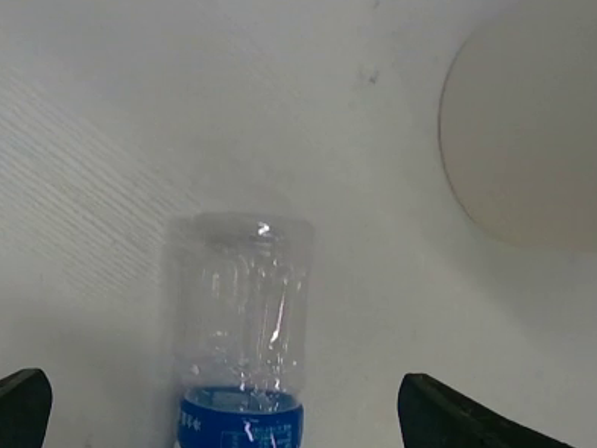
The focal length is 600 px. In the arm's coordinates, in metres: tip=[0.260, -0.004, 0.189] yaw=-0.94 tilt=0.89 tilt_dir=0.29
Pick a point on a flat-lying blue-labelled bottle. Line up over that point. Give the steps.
Flat-lying blue-labelled bottle: at (240, 336)
Where the gripper would land: (111, 327)
Error right in the picture: about 0.072 m
Error up in the picture: about -0.007 m
Picture right, in the arm's axes = (cos(yaw), sin(yaw)) = (cos(-0.94), sin(-0.94)) = (0.590, -0.808)
Picture up, in the arm's axes = (-sin(yaw), cos(yaw)) = (0.808, 0.590)
Move = error right * picture right + error up * picture up = 0.072 * (0.590, -0.808) + (-0.007) * (0.808, 0.590) = (0.037, -0.062) m
Goal = tip + move = (0.260, -0.004) + (0.037, -0.062) = (0.297, -0.066) m
Length of the move = sqrt(0.037^2 + (-0.062)^2) = 0.072 m
Lined up before moving (within 0.02 m)? 0.072 >= 0.02, so no
